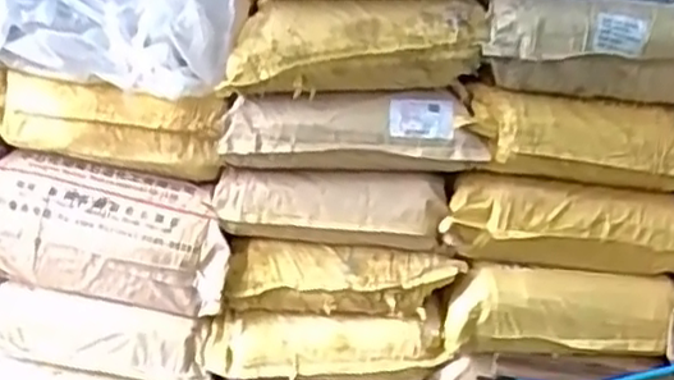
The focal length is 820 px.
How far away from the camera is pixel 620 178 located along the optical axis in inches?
52.14

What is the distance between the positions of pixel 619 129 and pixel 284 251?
0.581 meters

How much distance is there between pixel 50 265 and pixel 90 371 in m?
0.202

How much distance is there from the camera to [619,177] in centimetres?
132.8

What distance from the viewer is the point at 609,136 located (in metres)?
1.299

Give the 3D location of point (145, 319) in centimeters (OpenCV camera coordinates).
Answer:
(-33.2, 22.4, 142.5)

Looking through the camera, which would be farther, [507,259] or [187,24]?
[507,259]

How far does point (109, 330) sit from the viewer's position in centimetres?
142.9

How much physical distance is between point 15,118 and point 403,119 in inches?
24.93

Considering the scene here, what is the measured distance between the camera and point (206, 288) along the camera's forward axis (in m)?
1.394

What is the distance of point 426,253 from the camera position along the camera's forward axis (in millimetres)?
1382

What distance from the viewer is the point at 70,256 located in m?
1.383

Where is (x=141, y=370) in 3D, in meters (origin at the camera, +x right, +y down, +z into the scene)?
(-0.342, 0.315, 1.440)

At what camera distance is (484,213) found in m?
1.325

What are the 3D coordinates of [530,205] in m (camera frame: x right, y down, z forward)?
(0.311, 0.025, 1.330)

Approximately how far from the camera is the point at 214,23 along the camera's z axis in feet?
4.475

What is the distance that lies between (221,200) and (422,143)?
34.6cm

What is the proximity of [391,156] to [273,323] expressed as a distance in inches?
14.27

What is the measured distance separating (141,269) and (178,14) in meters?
0.436

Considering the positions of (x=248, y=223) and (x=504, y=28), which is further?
(x=248, y=223)

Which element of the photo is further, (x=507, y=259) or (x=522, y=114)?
(x=507, y=259)
